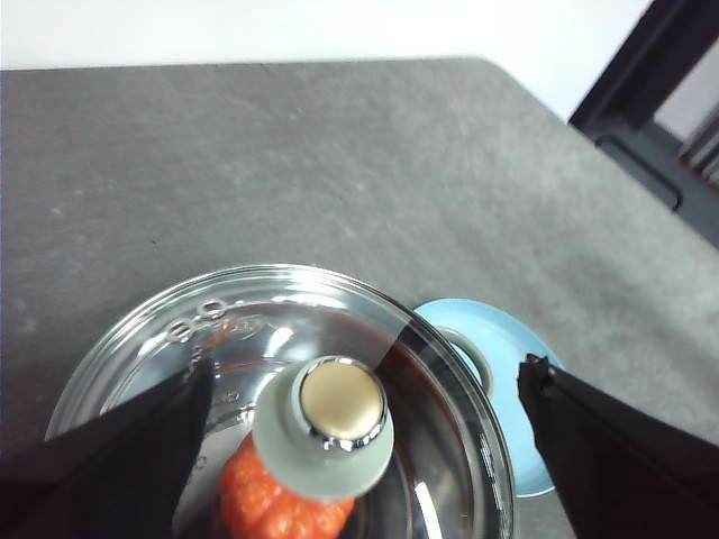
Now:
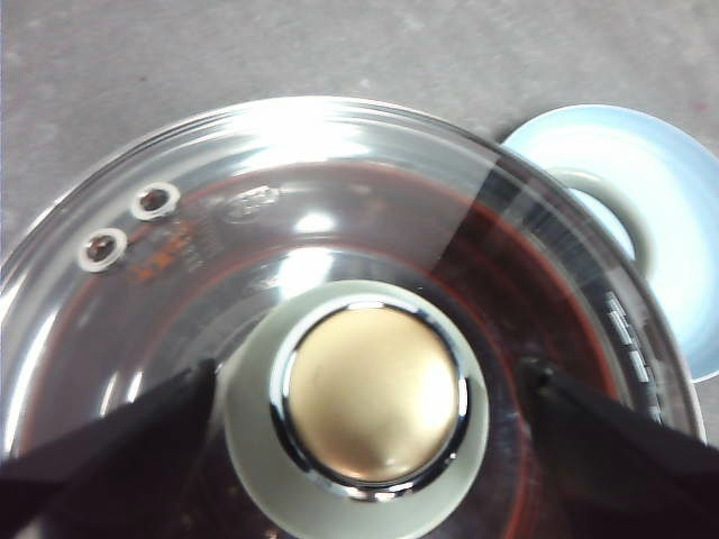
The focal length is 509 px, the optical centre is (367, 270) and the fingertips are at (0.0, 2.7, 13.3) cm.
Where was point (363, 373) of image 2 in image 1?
[339, 389]
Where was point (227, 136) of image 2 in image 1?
[254, 280]
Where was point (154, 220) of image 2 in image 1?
[212, 318]
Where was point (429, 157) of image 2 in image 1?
[370, 312]
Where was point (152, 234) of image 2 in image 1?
[209, 325]
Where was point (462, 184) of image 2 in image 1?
[388, 331]
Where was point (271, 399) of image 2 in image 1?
[291, 396]
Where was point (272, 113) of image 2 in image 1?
[280, 272]
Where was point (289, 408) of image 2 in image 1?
[301, 400]
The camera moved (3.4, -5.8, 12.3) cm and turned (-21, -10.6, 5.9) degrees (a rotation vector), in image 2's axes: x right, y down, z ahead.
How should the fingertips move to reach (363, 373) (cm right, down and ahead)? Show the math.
In image 1: (339, 389)
Lens distortion: small
Without the rotation = (339, 389) rotated by (21, 10.6, -5.9) degrees = (437, 197)
Disparity in y = 197 - 373 = -176 px
Pixels from centre = 197 - 270 = -73 px
Depth = (focal length * move down - pixels from centre * move ahead) / disparity = (509 * (-5.8) - (-73) * 12.3) / (-176) = (-2952.2 - (-897.9)) / (-176) = -2054.3 / (-176) = 11.7 cm
Right of the camera = (x - centre x) * depth / focal length = (363 - 367) * 11.7 / 509 = -0.1 cm
Down from the camera = (y - centre y) * depth / focal length = (373 - 270) * 11.7 / 509 = 2.4 cm
Offset = (right, down, depth) - fingertips = (-0.1, 2.4, 11.7) - (0.0, 2.7, 13.3) = (-0.1, -0.3, -1.6) cm
Would closing now pinch that exact spot? yes
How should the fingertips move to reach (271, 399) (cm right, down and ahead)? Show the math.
In image 1: (291, 396)
Lens distortion: small
Without the rotation = (291, 396) rotated by (21, 10.6, -5.9) degrees = (391, 208)
Disparity in y = 208 - 399 = -191 px
Pixels from centre = 208 - 270 = -62 px
Depth = (focal length * move down - pixels from centre * move ahead) / disparity = (509 * (-5.8) - (-62) * 12.3) / (-191) = (-2952.2 - (-762.6)) / (-191) = -2189.6 / (-191) = 11.5 cm
Right of the camera = (x - centre x) * depth / focal length = (271 - 367) * 11.5 / 509 = -2.2 cm
Down from the camera = (y - centre y) * depth / focal length = (399 - 270) * 11.5 / 509 = 2.9 cm
Offset = (right, down, depth) - fingertips = (-2.2, 2.9, 11.5) - (0.0, 2.7, 13.3) = (-2.2, 0.2, -1.8) cm
Would closing now pinch that exact spot? maybe
